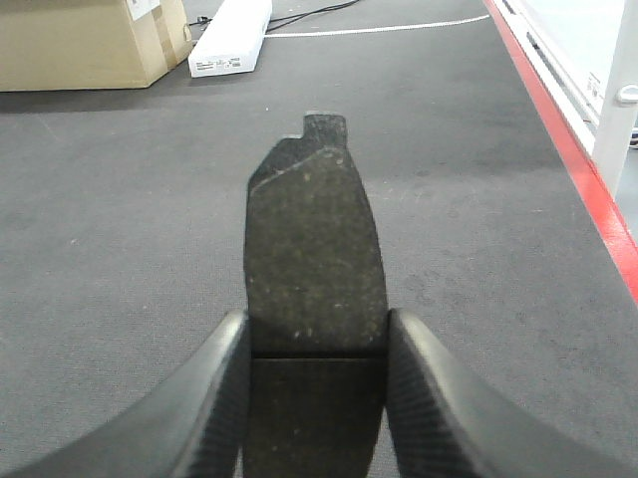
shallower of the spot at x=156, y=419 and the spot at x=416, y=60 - the spot at x=156, y=419
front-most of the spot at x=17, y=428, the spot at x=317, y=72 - the spot at x=17, y=428
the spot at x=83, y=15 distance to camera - 986 mm
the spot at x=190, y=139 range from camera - 824 mm
